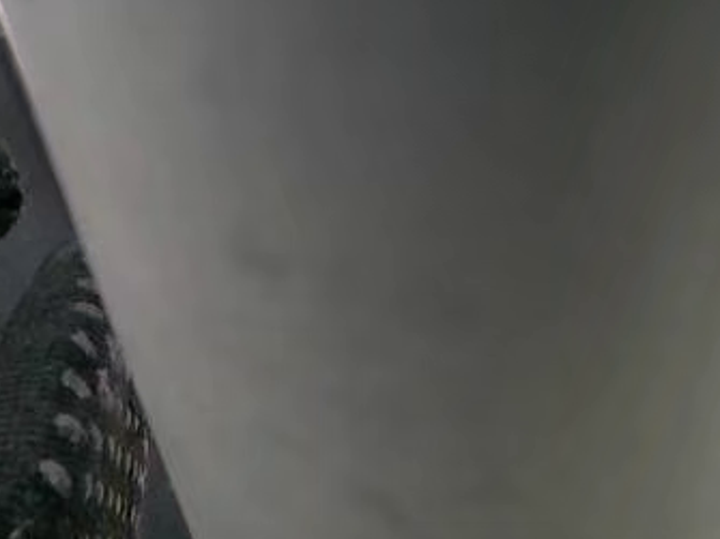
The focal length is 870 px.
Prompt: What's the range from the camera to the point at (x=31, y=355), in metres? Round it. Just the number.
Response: 0.07

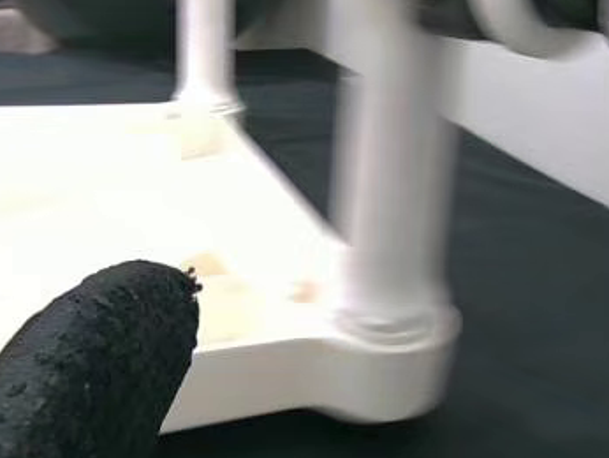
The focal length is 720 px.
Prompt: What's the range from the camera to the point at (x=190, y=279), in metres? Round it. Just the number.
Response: 0.10

